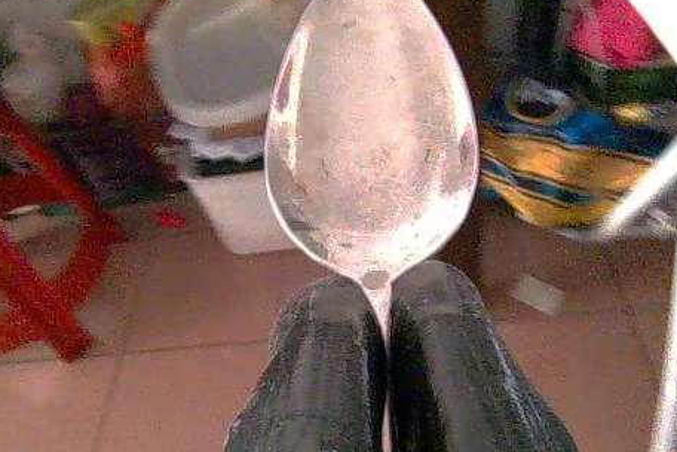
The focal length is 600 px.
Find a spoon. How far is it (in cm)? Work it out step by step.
Position in the image: (371, 133)
Endpoints: (304, 250), (437, 24)
Apparent size = √((437 - 304)² + (250 - 24)²) = 262 px
Actual size ≈ 5.1 cm
Distance from the camera = focal length · actual size / apparent size = 600 · 5.1 / 262 = 11.7 cm
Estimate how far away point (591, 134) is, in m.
0.836
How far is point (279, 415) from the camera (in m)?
0.064
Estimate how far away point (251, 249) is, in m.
1.135
